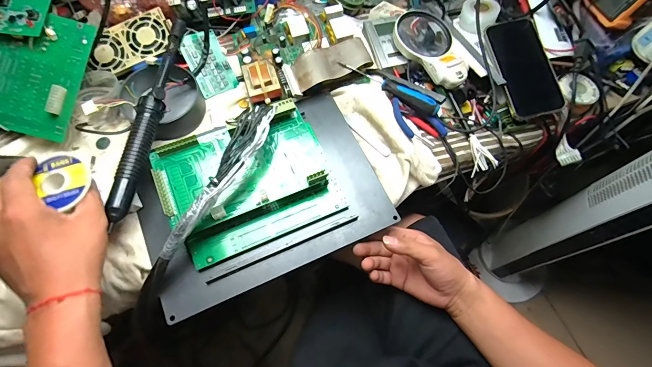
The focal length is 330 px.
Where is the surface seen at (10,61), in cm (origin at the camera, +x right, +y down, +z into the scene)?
(-40.2, -15.5, 42.0)

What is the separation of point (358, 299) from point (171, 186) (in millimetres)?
337

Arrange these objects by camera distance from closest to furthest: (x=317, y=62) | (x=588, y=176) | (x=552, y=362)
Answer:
(x=552, y=362) → (x=317, y=62) → (x=588, y=176)

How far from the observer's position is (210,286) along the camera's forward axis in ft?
1.28

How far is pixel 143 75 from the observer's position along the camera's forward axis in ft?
1.57

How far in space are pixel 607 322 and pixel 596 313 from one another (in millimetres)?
41

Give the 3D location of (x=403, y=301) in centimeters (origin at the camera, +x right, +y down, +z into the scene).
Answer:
(11.2, 17.1, 47.4)

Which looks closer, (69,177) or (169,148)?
(69,177)

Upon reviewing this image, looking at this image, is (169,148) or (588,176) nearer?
(169,148)

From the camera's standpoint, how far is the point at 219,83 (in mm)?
508

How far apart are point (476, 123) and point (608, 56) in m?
0.26

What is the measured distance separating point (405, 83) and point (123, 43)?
1.376 ft

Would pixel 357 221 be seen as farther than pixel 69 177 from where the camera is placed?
Yes

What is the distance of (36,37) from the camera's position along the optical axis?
0.42 meters

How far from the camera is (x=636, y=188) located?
0.79 meters

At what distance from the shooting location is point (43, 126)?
419 millimetres

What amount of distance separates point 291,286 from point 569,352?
762mm

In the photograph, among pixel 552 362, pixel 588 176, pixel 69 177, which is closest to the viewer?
pixel 69 177

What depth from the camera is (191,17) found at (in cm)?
52.2

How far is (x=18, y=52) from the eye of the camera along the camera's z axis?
1.381 ft

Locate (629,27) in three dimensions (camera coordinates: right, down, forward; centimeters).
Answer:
(49.1, -25.1, 53.5)

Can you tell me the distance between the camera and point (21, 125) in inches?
16.34

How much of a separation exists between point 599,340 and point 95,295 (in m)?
1.36
